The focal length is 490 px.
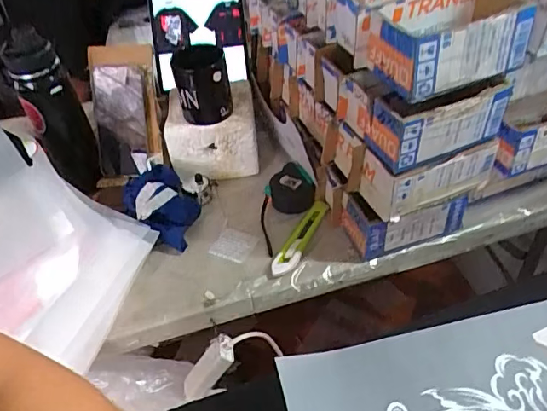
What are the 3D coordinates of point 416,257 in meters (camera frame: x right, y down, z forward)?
(0.207, 0.076, 0.713)

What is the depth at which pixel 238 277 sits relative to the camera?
687 mm

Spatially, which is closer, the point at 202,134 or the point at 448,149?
the point at 448,149

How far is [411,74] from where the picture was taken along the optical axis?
501 mm

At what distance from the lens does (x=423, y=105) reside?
1.764 feet

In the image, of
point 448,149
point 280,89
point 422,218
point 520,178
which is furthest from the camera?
point 280,89

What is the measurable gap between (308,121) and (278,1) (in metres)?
0.197

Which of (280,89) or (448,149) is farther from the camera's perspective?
(280,89)

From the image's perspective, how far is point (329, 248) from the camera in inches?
28.45

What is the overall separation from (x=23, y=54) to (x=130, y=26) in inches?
34.32

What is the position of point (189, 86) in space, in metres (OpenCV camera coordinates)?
(-0.129, -0.183, 0.757)

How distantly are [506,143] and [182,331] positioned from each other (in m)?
0.497

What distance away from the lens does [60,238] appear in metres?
0.654

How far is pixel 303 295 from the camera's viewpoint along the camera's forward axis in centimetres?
69.6

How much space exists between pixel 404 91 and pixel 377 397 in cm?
30.7

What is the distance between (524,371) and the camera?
422 mm

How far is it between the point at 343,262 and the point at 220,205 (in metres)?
0.232

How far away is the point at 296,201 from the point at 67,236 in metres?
0.335

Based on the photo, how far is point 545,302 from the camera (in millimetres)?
463

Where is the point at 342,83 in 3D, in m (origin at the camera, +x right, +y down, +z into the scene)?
(0.086, -0.152, 0.610)

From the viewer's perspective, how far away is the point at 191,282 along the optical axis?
2.266 feet

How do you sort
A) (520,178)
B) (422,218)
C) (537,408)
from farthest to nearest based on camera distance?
(520,178)
(422,218)
(537,408)

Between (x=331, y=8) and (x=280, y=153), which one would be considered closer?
(x=331, y=8)
